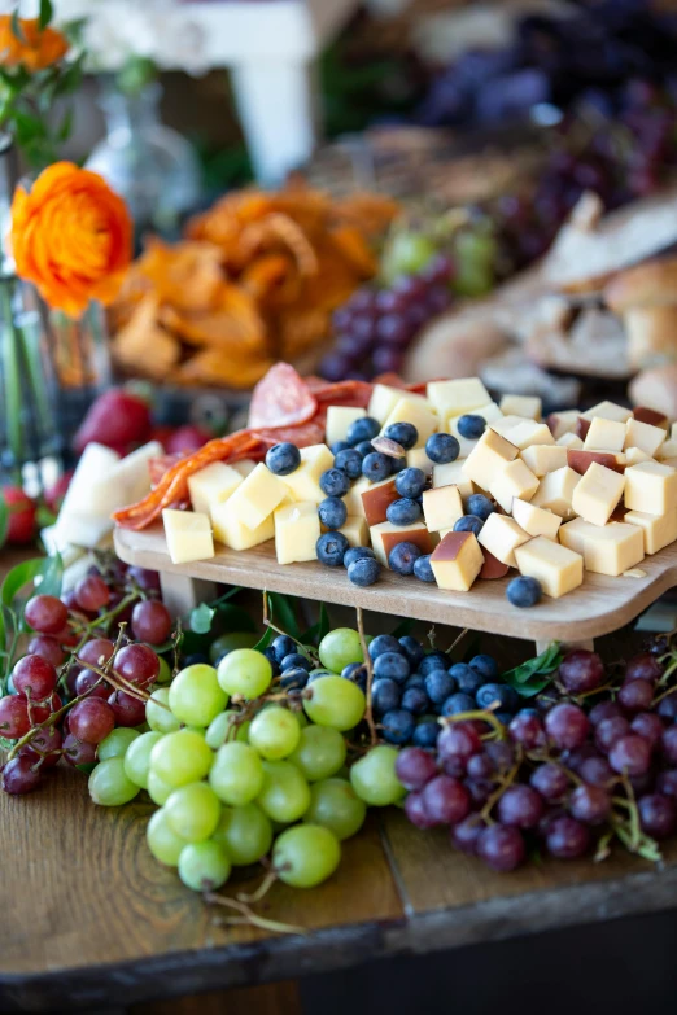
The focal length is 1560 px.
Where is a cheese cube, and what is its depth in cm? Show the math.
Location: (398, 536)
Opposite edges: (371, 541), (432, 536)
Apparent size = √((432 − 371)² + (541 − 536)²) = 61 px
Physical size ≈ 2.5 cm
Depth = focal length × physical size ÷ apparent size = 1560 × 2.5 ÷ 61 = 63.9 cm
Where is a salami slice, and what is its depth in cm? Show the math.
Location: (282, 399)
Opposite edges: (249, 421), (305, 383)
Apparent size = √((305 − 249)² + (421 − 383)²) = 68 px
Physical size ≈ 3.2 cm
Depth = focal length × physical size ÷ apparent size = 1560 × 3.2 ÷ 68 = 73.4 cm
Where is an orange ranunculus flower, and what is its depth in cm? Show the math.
Location: (71, 237)
Opposite edges: (55, 163), (84, 309)
Apparent size = √((84 − 55)² + (309 − 163)²) = 149 px
Physical size ≈ 7.1 cm
Depth = focal length × physical size ÷ apparent size = 1560 × 7.1 ÷ 149 = 74.3 cm
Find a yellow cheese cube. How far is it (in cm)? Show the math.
Location: (550, 565)
Opposite edges: (518, 547), (581, 583)
Apparent size = √((581 − 518)² + (583 − 547)²) = 73 px
Physical size ≈ 2.8 cm
Depth = focal length × physical size ÷ apparent size = 1560 × 2.8 ÷ 73 = 59.8 cm
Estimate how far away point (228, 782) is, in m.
0.556
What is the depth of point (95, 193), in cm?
75.3
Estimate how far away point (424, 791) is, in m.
0.562
